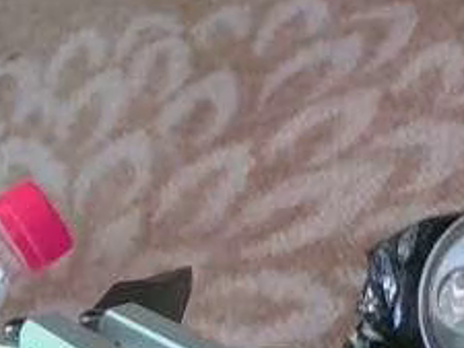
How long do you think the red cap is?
3.1 cm
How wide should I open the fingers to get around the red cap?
2.0 cm
